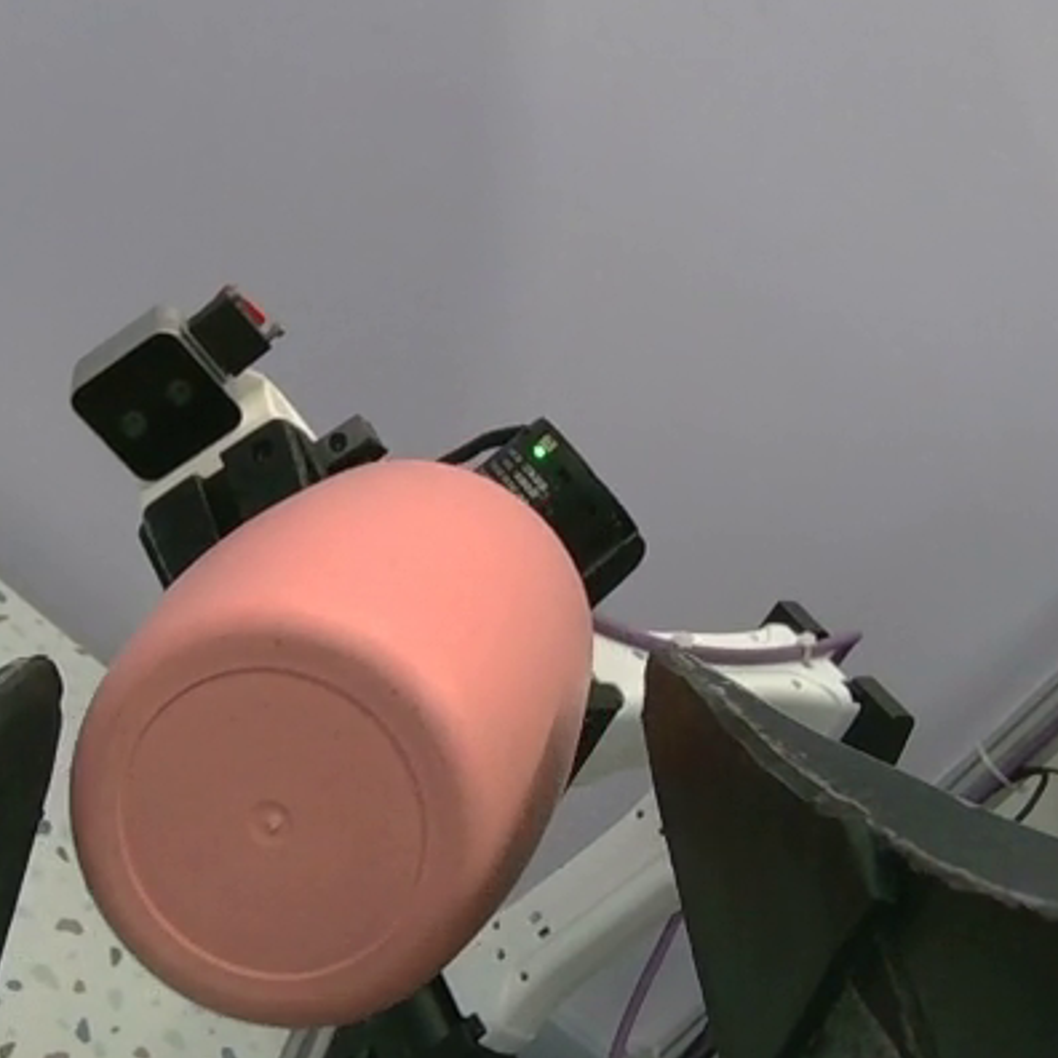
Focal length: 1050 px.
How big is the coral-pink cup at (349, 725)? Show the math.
True span: about 8.8 cm
Opposite edges: (161, 979), (516, 500)
Span in the image = sqrt((516 - 161)^2 + (979 - 500)^2) = 596 px
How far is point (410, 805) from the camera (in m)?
0.12
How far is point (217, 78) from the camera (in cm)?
86.1
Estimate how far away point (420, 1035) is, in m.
0.61
